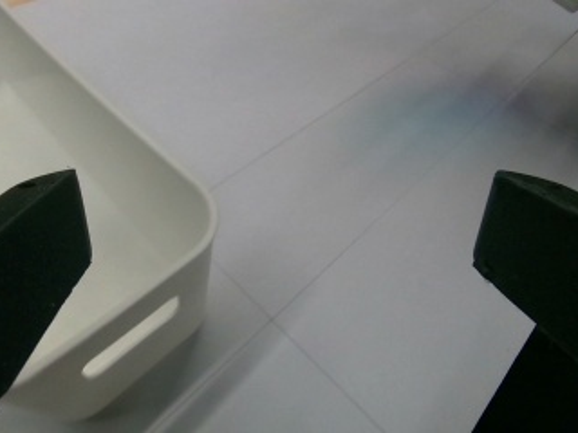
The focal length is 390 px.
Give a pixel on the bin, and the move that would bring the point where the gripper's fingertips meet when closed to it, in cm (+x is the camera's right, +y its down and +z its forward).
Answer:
(53, 145), offset (-16.2, -4.6, 15.4)

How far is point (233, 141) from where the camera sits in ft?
0.96

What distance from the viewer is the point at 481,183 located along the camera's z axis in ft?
1.01

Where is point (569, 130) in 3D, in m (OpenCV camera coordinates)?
(0.244, -0.075, 0.362)

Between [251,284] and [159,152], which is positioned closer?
[159,152]

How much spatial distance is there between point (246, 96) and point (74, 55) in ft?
0.51

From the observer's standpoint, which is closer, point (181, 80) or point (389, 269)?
point (389, 269)

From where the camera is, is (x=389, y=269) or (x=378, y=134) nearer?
(x=389, y=269)

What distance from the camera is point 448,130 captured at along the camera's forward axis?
0.34m

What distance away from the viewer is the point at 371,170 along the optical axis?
297 mm

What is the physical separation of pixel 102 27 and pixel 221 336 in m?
0.32

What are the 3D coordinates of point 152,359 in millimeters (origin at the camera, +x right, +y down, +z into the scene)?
(-65, 68, 181)

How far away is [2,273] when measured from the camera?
0.06 meters

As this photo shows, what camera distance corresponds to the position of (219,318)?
21.5 cm

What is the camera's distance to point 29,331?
0.07 m

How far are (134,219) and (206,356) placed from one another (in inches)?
3.71

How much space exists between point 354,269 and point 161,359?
12.4 centimetres

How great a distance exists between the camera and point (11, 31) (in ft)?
0.68
